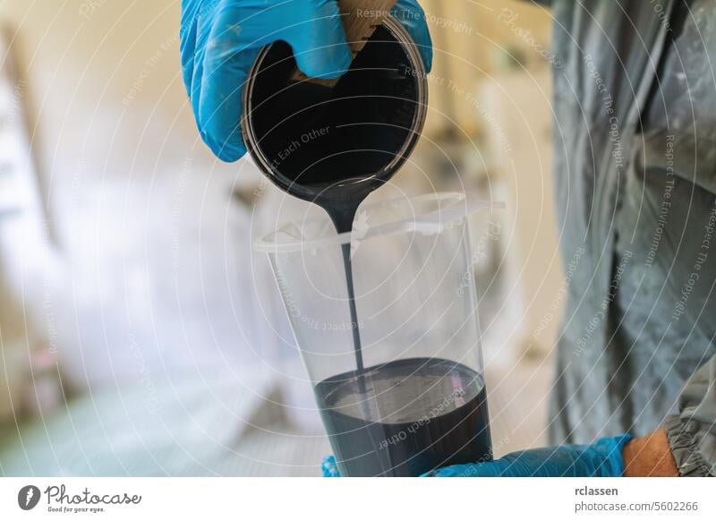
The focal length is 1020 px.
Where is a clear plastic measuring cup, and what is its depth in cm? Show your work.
Position in the image: (395, 338)
Opposite edges: (365, 207), (419, 473)
Span in the image = sqrt((419 - 365)^2 + (473 - 207)^2) = 271 px
Physical span ≈ 15.0 cm
Depth = focal length * physical span / span in the image = 1020 * 15.0 / 271 = 56.5 cm
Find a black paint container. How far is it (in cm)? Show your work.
Position in the image: (336, 119)
Opposite edges: (254, 157), (426, 80)
Span in the image = sqrt((426 - 254)^2 + (157 - 80)^2) = 188 px
Physical span ≈ 10.5 cm
Depth = focal length * physical span / span in the image = 1020 * 10.5 / 188 = 57.0 cm
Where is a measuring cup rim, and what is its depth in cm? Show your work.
Position in the image: (386, 229)
Opposite edges: (255, 249), (502, 202)
Span in the image = sqrt((502 - 255)^2 + (249 - 202)^2) = 251 px
Physical span ≈ 13.6 cm
Depth = focal length * physical span / span in the image = 1020 * 13.6 / 251 = 55.3 cm
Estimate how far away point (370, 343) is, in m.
0.58
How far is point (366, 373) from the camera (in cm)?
56.3
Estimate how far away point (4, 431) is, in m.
0.64
